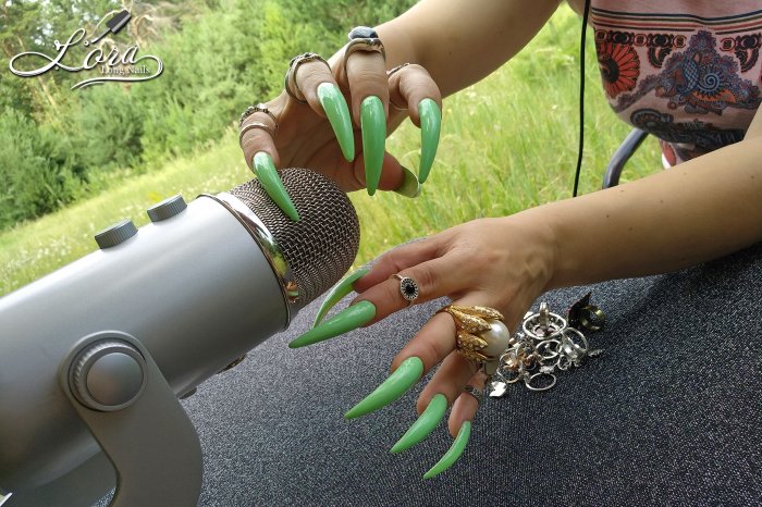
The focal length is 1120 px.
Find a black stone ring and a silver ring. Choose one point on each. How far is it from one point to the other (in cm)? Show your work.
Black stone ring: at (363, 42), depth ≈ 56.1 cm
Silver ring: at (293, 71), depth ≈ 57.5 cm
Offset in the image plane ≈ 3.8 cm
Depth offset = 57.5 - 56.1 = 1.4 cm
Total distance = √(offset in the image plane² + depth offset²) = √(3.8² + 1.4²) = 4.0 cm
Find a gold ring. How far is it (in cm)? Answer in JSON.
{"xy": [479, 332], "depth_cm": 51.1}
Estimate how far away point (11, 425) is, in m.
0.44
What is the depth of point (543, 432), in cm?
60.1
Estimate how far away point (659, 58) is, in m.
0.72
